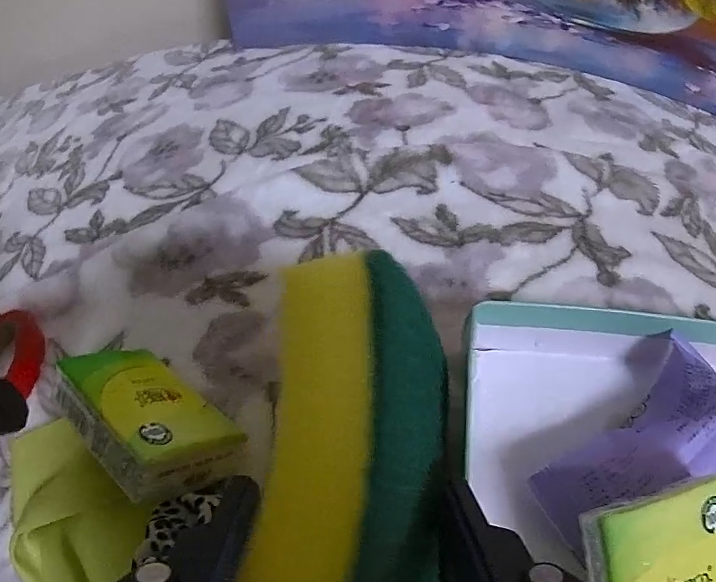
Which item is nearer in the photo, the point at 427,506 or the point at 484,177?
the point at 427,506

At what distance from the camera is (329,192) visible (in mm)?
235

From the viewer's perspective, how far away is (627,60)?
0.30 metres

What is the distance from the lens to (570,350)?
17.1 cm

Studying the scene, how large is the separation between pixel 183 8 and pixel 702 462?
1.827 ft

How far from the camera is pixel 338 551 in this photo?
0.09m

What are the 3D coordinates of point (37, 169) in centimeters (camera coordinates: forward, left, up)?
(31.0, 26.5, 11.5)

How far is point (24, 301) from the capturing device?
0.21 metres

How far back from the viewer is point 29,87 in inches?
17.80

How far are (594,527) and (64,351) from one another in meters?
0.24

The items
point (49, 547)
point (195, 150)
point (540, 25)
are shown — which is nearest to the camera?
point (49, 547)

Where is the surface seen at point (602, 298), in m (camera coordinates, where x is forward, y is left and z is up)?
(0.193, -0.113, 0.000)

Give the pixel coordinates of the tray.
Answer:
(476,363)

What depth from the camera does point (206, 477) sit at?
14.4cm

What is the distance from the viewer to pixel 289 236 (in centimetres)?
22.6

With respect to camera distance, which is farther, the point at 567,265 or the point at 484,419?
the point at 567,265

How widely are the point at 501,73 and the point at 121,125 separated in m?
0.30

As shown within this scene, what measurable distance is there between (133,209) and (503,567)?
0.27m

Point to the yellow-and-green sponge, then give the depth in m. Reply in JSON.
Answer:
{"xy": [359, 475], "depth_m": 0.094}
